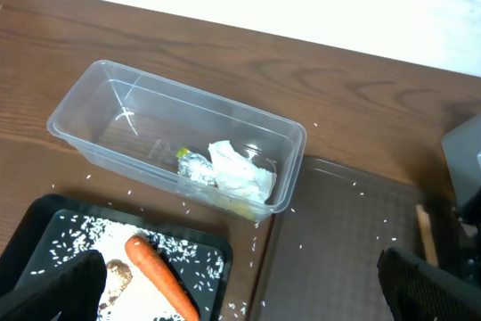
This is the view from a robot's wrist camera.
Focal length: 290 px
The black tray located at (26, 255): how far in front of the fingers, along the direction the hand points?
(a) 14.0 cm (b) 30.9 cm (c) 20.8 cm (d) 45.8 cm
c
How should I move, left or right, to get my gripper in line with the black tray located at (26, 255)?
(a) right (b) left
b
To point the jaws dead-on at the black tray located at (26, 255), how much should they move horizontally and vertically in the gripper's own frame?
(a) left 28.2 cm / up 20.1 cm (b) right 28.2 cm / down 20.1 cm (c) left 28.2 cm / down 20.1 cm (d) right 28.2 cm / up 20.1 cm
c
